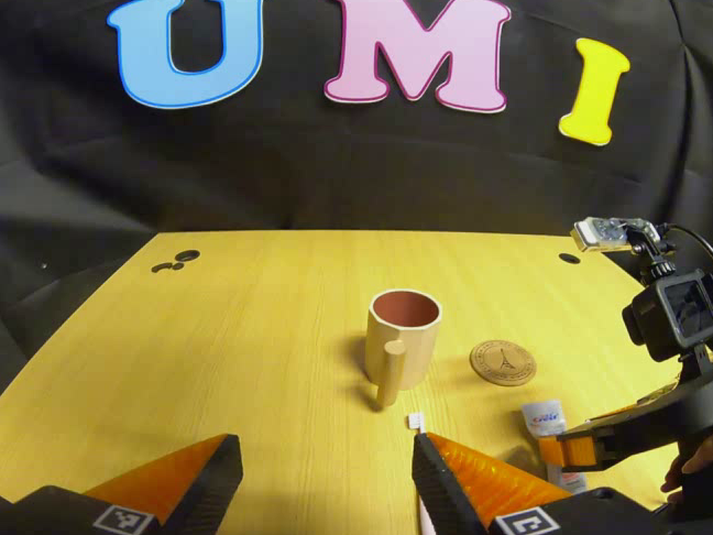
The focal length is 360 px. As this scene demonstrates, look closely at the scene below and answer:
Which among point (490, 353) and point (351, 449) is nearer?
point (351, 449)

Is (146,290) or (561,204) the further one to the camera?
(561,204)

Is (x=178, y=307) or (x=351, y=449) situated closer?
(x=351, y=449)

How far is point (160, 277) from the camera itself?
22.57 inches

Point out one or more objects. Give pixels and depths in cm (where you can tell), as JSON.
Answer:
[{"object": "cup", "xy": [409, 334], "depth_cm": 34.1}, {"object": "toothbrush", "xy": [429, 534]}, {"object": "toothpaste", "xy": [545, 417], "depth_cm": 33.2}, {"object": "desktop", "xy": [245, 341], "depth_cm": 44.1}, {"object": "coaster", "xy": [503, 362], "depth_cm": 41.9}]

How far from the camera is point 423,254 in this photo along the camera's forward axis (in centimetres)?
68.5

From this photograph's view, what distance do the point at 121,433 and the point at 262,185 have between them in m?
0.566

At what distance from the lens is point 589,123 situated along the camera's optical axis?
0.599m

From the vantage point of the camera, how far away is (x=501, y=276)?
624 mm

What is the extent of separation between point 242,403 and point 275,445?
0.236ft

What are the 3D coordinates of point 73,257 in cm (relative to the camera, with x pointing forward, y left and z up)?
(61.7, 64.5, 3.8)

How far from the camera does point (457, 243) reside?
0.741 m

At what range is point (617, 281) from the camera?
0.629 m

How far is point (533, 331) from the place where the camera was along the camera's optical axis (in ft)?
1.577

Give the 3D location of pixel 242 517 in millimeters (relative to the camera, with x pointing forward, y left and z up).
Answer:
(220, 95, -246)

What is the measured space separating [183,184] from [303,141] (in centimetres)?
26.7

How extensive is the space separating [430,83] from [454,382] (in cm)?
57.5

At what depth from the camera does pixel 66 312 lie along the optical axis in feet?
1.814
